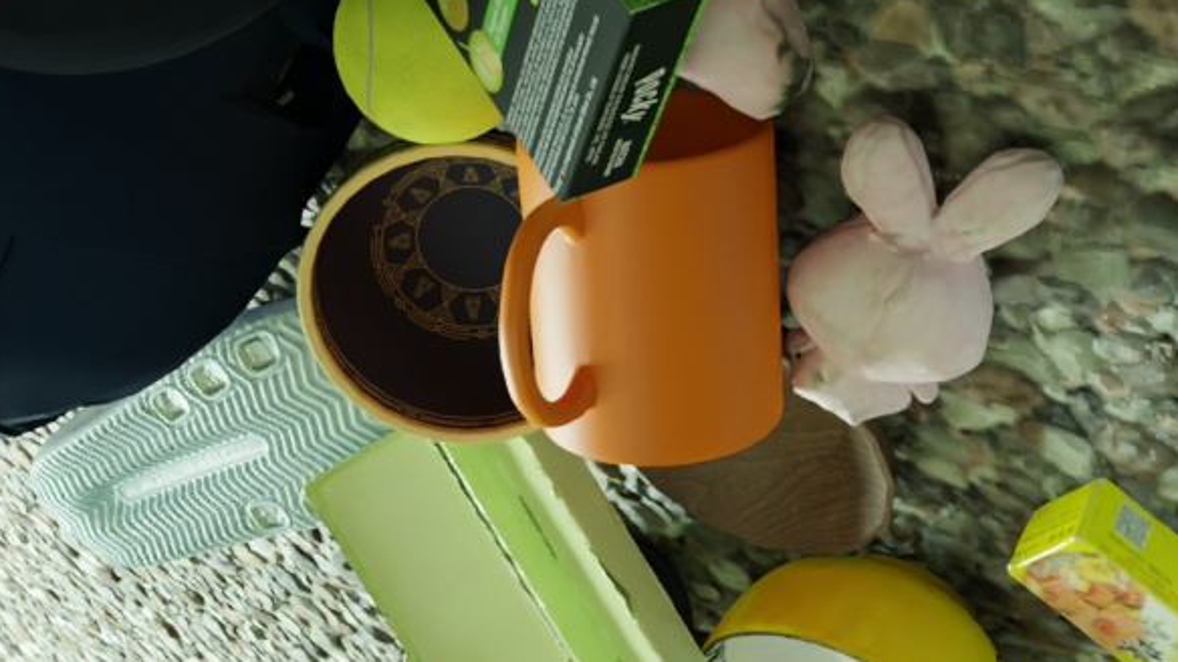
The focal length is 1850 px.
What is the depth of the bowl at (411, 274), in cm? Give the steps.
Edge pixels: (419, 146), (421, 437)
True size across the view ≈ 10.3 cm
Size in pixels = sqrt((421 - 419)^2 + (437 - 146)^2) = 291 px
Depth = focal length * true size / size in pixels = 1850 * 10.3 / 291 = 65.5 cm
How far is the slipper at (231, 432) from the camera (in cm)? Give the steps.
Edge pixels: (75, 542), (335, 385)
True size across the view ≈ 13.5 cm
Size in pixels = sqrt((335 - 75)^2 + (542 - 385)^2) = 304 px
Depth = focal length * true size / size in pixels = 1850 * 13.5 / 304 = 82.2 cm
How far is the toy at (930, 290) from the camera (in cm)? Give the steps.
Edge pixels: (999, 151), (870, 419)
True size across the view ≈ 9.0 cm
Size in pixels = sqrt((999 - 870)^2 + (419 - 151)^2) = 297 px
Depth = focal length * true size / size in pixels = 1850 * 9.0 / 297 = 56.1 cm
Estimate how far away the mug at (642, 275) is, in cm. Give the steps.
Edge pixels: (675, 90), (675, 468)
True size across the view ≈ 11.4 cm
Size in pixels = 468 - 90 = 378 px
Depth = focal length * true size / size in pixels = 1850 * 11.4 / 378 = 55.8 cm
